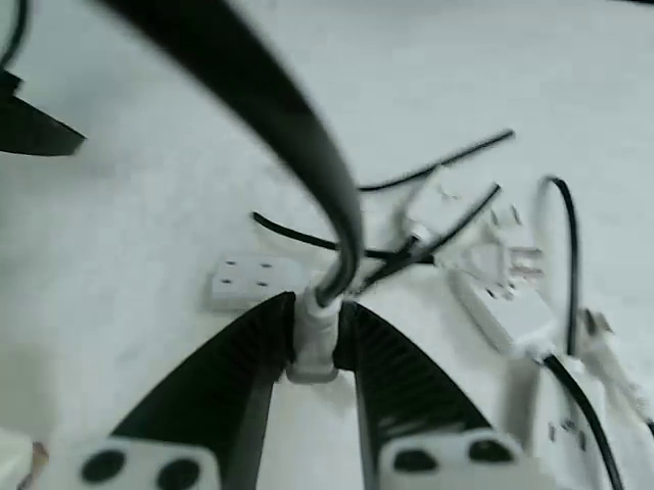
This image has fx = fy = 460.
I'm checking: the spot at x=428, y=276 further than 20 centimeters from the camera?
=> Yes.
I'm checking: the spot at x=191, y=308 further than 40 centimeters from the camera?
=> No.
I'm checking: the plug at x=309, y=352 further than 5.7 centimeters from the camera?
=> Yes.
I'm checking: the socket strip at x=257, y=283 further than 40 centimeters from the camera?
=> No.
